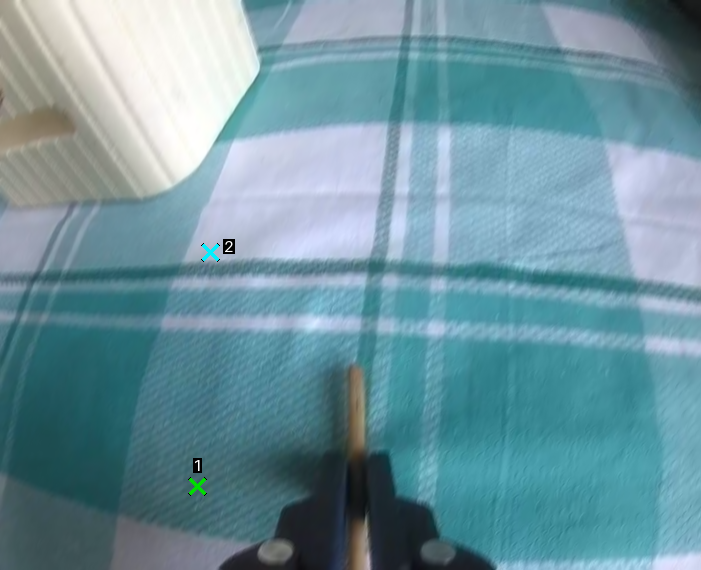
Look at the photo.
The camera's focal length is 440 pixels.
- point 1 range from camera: 12.5cm
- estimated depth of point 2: 17.3cm
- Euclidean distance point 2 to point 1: 9.1cm
